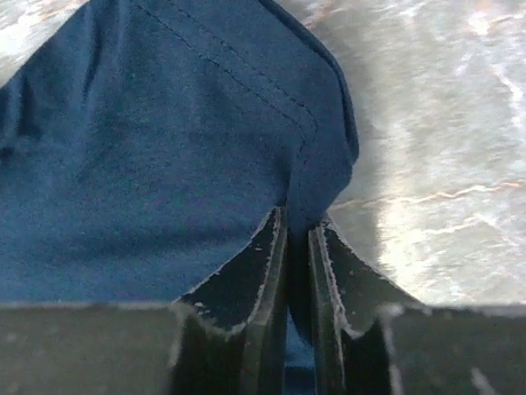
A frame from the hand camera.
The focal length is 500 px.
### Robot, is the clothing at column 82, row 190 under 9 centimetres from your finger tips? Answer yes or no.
Yes

